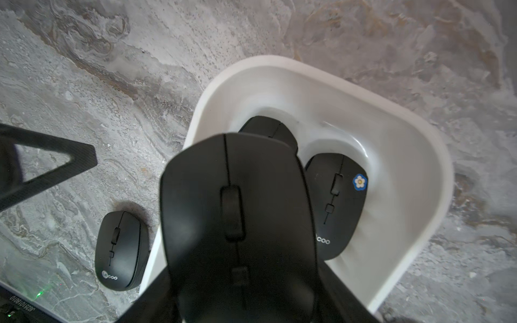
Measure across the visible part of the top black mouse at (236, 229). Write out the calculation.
Physical size ~ 5.4 cm
Edge pixels: (162, 233), (312, 225)
Size in the image = sqrt((312 - 162)**2 + (233 - 225)**2) = 150 px
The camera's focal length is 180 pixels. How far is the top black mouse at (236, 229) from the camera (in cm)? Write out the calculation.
Depth = focal length * physical size / size in the image = 180 * 5.4 / 150 = 6.5 cm
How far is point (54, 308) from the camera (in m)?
0.285
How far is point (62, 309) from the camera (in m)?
0.282
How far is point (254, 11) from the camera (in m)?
0.162
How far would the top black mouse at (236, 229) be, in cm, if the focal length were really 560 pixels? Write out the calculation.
Depth = focal length * physical size / size in the image = 560 * 5.4 / 150 = 20.2 cm
